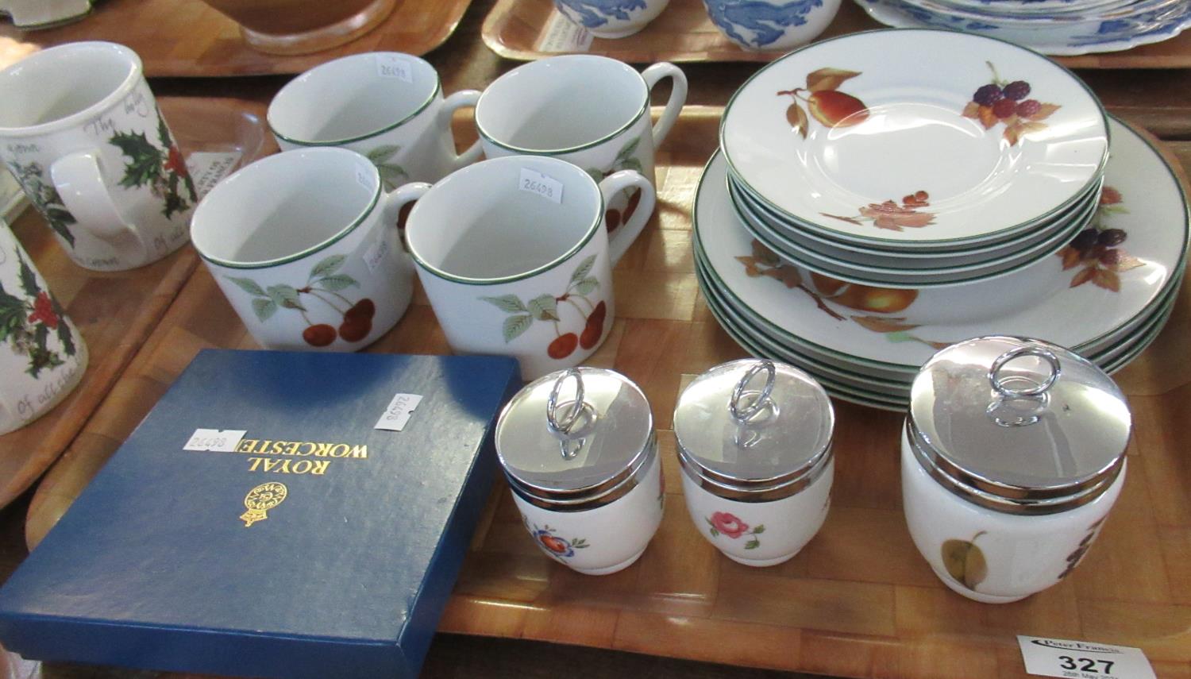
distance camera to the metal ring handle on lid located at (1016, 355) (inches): 17.8
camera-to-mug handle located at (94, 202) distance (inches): 25.0
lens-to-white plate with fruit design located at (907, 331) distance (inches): 20.7
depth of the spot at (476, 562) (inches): 20.8
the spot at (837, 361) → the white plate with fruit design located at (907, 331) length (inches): 1.2
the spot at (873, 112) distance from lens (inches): 23.9
